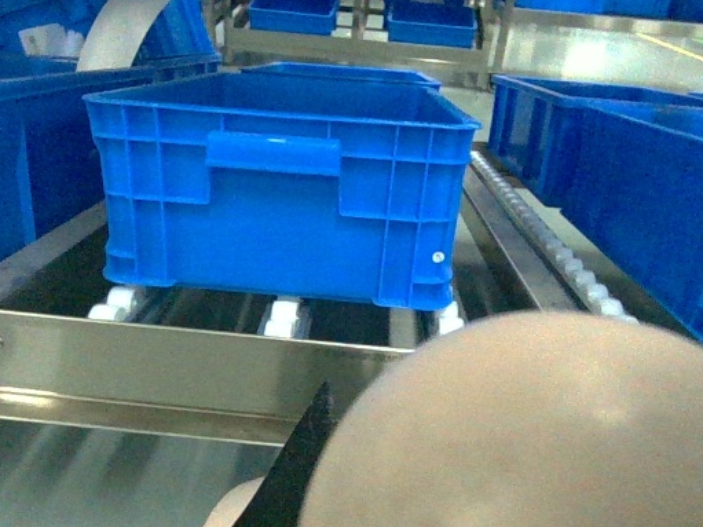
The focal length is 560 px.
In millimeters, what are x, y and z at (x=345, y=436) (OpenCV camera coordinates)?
(-1, 25, 78)

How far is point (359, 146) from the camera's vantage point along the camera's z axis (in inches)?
16.69

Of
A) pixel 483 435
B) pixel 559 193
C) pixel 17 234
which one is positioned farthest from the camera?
pixel 559 193

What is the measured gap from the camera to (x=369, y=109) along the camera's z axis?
0.842 metres

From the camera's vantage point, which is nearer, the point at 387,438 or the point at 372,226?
the point at 387,438

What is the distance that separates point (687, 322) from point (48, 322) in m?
0.541

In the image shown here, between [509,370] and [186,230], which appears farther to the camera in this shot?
[186,230]

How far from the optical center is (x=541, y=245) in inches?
29.52

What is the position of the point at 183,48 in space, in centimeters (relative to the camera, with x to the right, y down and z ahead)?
(-30.8, -39.5, 101.0)

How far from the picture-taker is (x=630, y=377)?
71mm

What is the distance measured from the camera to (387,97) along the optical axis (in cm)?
83.5

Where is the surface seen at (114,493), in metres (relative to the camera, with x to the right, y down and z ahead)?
(-0.297, 0.290, 0.686)

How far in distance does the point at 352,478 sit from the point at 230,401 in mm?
364

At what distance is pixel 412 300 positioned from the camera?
481mm

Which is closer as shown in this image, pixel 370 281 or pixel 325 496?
pixel 325 496

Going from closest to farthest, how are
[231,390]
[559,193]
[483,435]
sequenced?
[483,435] → [231,390] → [559,193]

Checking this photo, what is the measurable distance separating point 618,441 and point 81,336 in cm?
41.1

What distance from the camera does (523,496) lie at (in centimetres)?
6.2

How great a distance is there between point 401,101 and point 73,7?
507 mm

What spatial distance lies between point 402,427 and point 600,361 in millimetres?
27

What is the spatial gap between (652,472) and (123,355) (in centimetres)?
40.4

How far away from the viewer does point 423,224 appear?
17.81 inches

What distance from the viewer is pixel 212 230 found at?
46.3 centimetres
